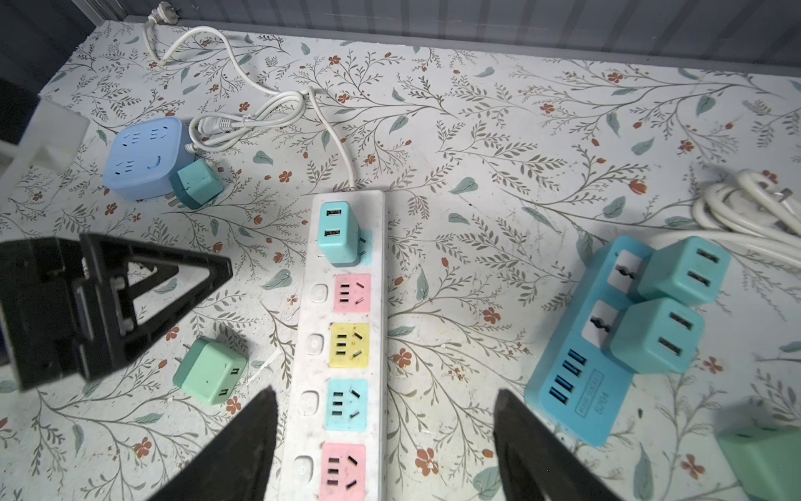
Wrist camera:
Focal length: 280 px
Q: If the white power strip slid steadily leftward across the picture while the teal plug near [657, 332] stayed put, would their side-to-side gap shrink at first?
A: no
Q: Would a hand coming straight in from the right edge of the frame pass the teal plug's horizontal position before reaching the white power strip's?
A: yes
Q: Scanning the photo from top to bottom, do you reach the white power strip before the teal plug?
A: no
Q: Rotate this image 180 degrees: would the teal plug then appear lower than the white power strip?
A: yes
